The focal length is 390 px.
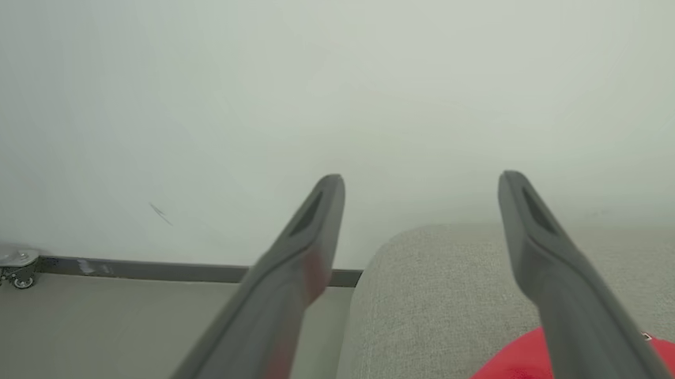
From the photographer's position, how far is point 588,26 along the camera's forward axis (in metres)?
0.517

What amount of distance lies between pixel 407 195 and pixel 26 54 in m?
0.684

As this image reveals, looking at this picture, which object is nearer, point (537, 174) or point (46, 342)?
point (537, 174)

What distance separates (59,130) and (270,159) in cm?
38.5

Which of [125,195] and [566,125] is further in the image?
[125,195]

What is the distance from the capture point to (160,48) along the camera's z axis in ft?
2.195

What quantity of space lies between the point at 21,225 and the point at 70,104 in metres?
0.355

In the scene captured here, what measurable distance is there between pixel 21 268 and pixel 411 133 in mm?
882

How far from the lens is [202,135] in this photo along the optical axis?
29.10 inches

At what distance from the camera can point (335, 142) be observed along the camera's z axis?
2.298ft

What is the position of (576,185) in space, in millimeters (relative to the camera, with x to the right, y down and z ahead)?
(441, -9, 660)

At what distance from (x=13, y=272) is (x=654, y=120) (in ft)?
4.261

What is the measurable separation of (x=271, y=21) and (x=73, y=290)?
748mm

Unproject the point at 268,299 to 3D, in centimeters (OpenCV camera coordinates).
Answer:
(-1.3, 2.1, 7.8)

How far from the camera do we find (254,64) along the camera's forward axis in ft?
2.142

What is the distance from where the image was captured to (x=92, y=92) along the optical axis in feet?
2.398

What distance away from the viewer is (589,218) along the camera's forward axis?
68.6cm

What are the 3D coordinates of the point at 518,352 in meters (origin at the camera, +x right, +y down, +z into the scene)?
(0.116, 0.105, 0.233)

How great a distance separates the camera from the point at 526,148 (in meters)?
0.640

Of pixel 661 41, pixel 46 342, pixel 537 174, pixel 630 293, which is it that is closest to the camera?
pixel 630 293

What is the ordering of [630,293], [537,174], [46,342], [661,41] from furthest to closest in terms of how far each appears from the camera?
[46,342] > [537,174] > [661,41] > [630,293]

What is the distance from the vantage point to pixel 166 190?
2.689 ft
